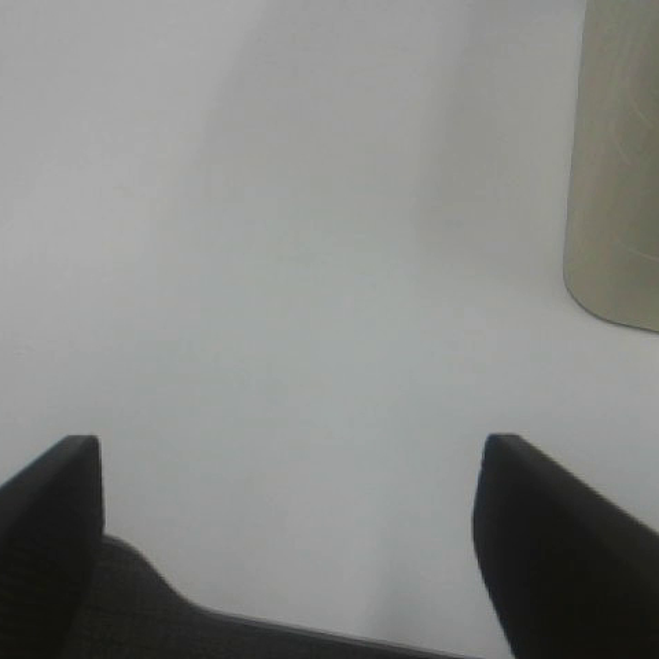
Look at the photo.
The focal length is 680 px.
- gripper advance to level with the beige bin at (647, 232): 21.2 centimetres
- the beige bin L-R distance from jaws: right: 17.3 centimetres
